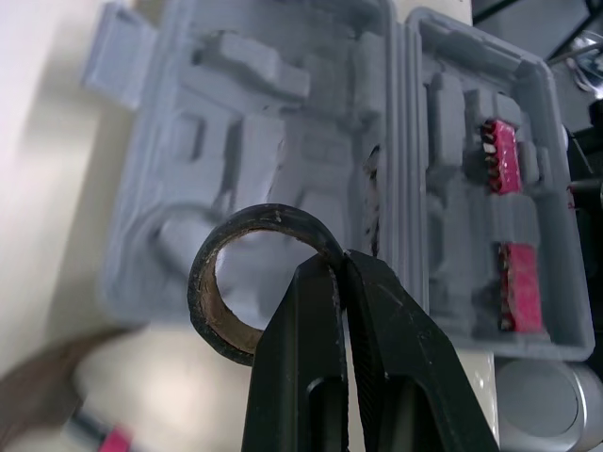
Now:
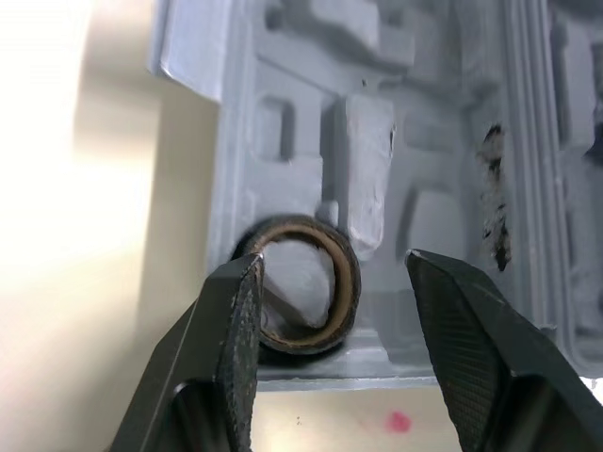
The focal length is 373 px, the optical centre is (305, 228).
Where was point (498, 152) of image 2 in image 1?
[375, 165]
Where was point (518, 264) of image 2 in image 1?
[384, 253]
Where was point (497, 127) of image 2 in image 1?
[378, 146]
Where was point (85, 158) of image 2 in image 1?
[33, 150]
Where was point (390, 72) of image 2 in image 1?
[289, 101]
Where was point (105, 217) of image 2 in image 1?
[45, 194]
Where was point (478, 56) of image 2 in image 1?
[364, 92]
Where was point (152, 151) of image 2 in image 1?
[88, 147]
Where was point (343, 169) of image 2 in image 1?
[241, 169]
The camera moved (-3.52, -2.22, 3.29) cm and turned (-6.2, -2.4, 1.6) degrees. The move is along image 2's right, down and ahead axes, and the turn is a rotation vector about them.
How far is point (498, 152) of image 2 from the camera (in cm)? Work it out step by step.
Match in image 1: (375, 165)
Lens distortion: small
Corrected for the turn = (375, 165) rotated by (6.2, 2.4, -1.6) degrees = (391, 120)
Parallax in x = 391 - 498 = -107 px
Pixels from centre = 391 - 305 = 86 px
Depth = (focal length × move right - pixels from centre × move ahead) / parallax = (373 × (-3.52) - 86 × 3.29) / (-107) = (-1312.96 - 282.94) / (-107) = -1595.9 / (-107) = 14.9 cm
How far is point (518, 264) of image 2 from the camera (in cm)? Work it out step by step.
Match in image 1: (384, 253)
Lens distortion: small
Corrected for the turn = (384, 253) rotated by (6.2, 2.4, -1.6) degrees = (401, 210)
Parallax in x = 401 - 518 = -117 px
Pixels from centre = 401 - 305 = 96 px
Depth = (focal length × move right - pixels from centre × move ahead) / parallax = (373 × (-3.52) - 96 × 3.29) / (-117) = (-1312.96 - 315.84) / (-117) = -1628.8 / (-117) = 13.9 cm
